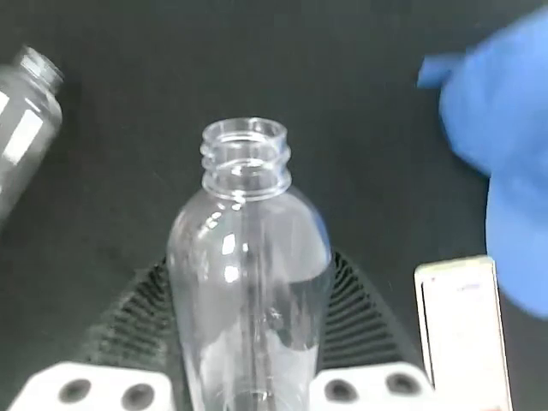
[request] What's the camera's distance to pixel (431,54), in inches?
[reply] About 13.2 inches.
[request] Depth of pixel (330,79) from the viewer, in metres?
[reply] I'd say 0.313 metres.
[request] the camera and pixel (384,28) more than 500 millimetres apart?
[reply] No
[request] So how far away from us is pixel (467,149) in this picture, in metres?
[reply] It's about 0.325 metres away.
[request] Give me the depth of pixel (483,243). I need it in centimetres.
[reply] It's 33.3 centimetres away.
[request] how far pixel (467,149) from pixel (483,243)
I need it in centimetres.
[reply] That's roughly 8.2 centimetres.
